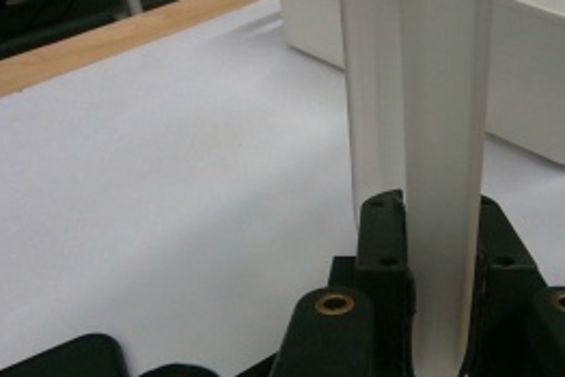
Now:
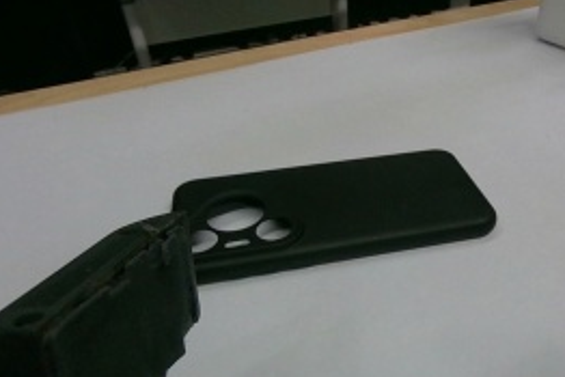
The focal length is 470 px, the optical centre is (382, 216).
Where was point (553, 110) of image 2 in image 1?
[287, 187]
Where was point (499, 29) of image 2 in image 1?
[244, 33]
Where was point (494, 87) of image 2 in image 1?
[216, 152]
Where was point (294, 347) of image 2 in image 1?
out of view
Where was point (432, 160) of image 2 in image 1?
[74, 362]
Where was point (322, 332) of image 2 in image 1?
out of view
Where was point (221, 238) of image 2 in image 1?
out of view
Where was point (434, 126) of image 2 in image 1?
[112, 256]
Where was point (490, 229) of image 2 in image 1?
out of view
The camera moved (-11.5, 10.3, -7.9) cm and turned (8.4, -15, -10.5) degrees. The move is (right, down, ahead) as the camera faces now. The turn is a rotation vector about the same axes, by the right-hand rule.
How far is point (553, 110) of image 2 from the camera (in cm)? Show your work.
Same point in image 1: (287, 187)
Lens distortion: small
Corrected for the turn = (287, 187) rotated by (-8.4, 15, 10.5) degrees = (411, 251)
Shift in x = 411 - 553 = -142 px
Pixels from centre = 411 - 382 = 29 px
Depth = (focal length * move right - pixels from centre * move ahead) / shift = (470 * (-11.5) - 29 * (-7.9)) / (-142) = (-5405 - (-229.1)) / (-142) = -5175.9 / (-142) = 36.4 cm
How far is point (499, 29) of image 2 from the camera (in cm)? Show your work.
Same point in image 1: (244, 33)
Lens distortion: small
Corrected for the turn = (244, 33) rotated by (-8.4, 15, 10.5) degrees = (400, 104)
Shift in x = 400 - 499 = -99 px
Pixels from centre = 400 - 382 = 18 px
Depth = (focal length * move right - pixels from centre * move ahead) / shift = (470 * (-11.5) - 18 * (-7.9)) / (-99) = (-5405 - (-142.2)) / (-99) = -5262.8 / (-99) = 53.2 cm
